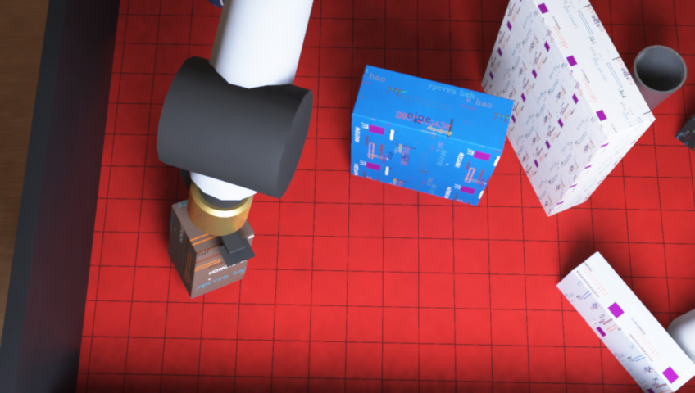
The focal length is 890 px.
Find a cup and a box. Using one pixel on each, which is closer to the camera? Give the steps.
Cup: at (658, 74), depth ~ 117.5 cm
Box: at (427, 134), depth ~ 98.3 cm
Compare the depths: 98.3 < 117.5
Answer: box
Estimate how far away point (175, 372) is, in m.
1.096
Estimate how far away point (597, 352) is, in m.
1.105
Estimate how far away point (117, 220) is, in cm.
115.6
